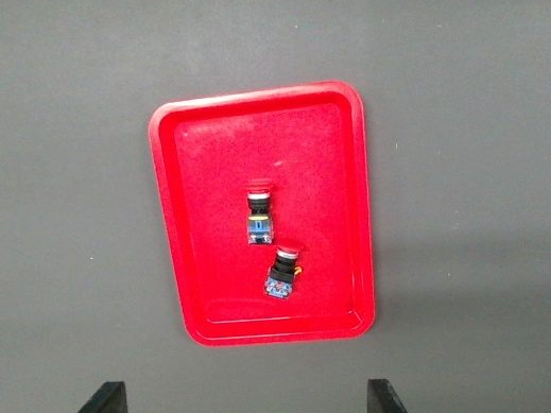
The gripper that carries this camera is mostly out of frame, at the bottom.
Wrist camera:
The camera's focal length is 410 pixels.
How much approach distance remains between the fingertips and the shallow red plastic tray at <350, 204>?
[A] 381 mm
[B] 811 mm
A
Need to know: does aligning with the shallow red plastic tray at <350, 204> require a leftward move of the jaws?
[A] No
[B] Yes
A
